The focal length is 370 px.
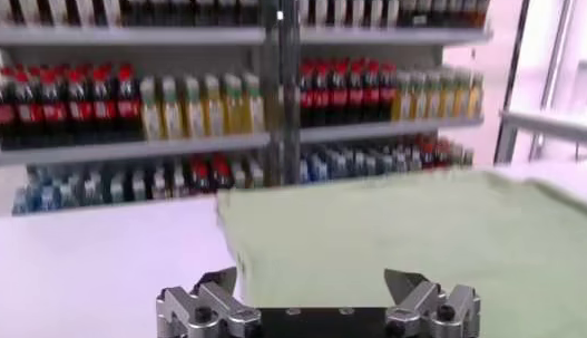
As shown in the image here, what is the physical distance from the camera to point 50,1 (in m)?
1.09

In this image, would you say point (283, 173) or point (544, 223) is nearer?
point (544, 223)

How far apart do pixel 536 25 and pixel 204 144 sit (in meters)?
2.28

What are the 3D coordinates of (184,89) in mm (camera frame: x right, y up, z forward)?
(-377, 271, 1275)

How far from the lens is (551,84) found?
253.0 cm

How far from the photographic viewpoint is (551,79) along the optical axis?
2.53m

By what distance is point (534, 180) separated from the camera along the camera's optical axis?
692mm

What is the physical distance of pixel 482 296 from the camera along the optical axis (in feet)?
1.26

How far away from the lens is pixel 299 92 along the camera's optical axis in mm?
1271

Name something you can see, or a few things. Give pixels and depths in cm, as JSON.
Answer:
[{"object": "shirt", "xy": [436, 241], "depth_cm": 49.9}]

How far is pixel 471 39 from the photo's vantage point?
60.81 inches

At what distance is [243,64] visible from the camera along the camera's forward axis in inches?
61.63

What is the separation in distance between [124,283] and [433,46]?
1870 millimetres

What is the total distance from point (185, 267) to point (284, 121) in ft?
2.95

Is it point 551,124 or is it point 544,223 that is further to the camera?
point 551,124

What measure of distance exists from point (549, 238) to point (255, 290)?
41.4 cm

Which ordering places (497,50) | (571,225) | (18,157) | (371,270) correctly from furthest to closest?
1. (497,50)
2. (18,157)
3. (571,225)
4. (371,270)

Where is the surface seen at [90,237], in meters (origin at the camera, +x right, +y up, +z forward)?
(-0.281, -0.094, 0.500)
